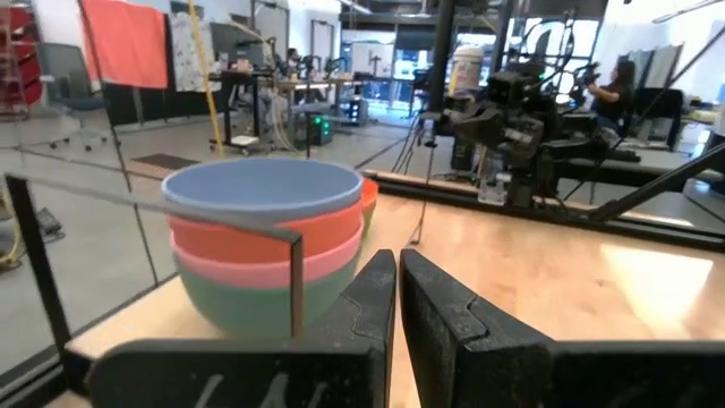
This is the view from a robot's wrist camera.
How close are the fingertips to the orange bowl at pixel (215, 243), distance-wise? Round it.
It's 15 cm.
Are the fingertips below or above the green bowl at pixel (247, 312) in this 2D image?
In the 2D image, the fingertips are above the green bowl at pixel (247, 312).
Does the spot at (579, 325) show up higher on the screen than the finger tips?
No.
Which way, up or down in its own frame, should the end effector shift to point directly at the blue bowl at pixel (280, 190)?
You'd move down.
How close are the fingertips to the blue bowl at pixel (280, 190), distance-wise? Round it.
It's 26 cm.
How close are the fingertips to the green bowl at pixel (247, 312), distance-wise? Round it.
It's 17 cm.
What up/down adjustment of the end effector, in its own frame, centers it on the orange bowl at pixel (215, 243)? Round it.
It's 4 cm down.
